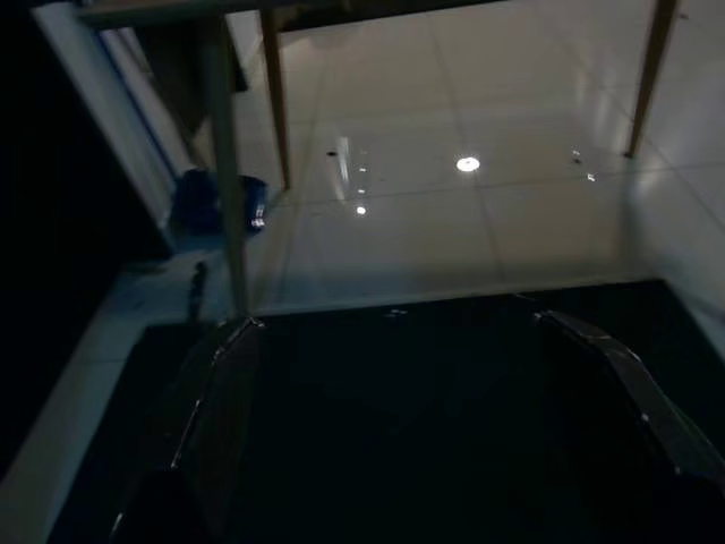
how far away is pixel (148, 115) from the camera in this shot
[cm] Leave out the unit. 125.7
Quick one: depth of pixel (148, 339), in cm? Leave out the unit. 110.8
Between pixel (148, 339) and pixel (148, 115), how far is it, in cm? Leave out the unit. 61.0
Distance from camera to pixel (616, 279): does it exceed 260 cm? nope
